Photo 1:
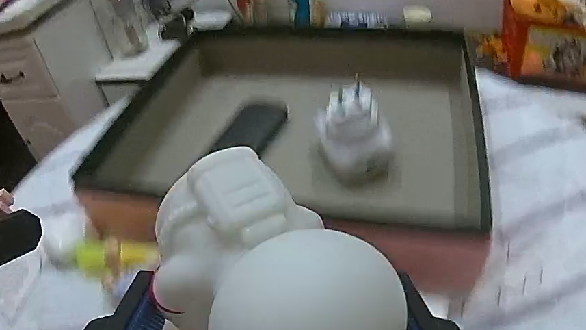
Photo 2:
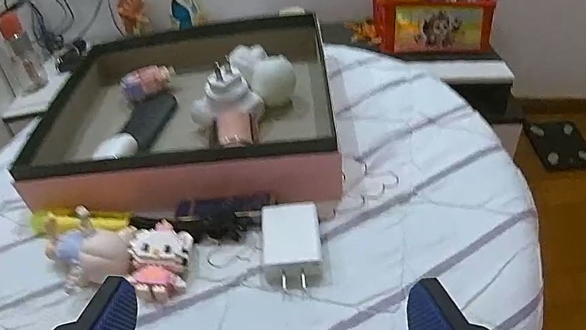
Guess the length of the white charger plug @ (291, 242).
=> 59 millimeters
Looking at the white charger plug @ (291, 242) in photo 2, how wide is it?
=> 40 millimeters
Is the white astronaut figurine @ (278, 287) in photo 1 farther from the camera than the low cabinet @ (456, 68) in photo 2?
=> nope
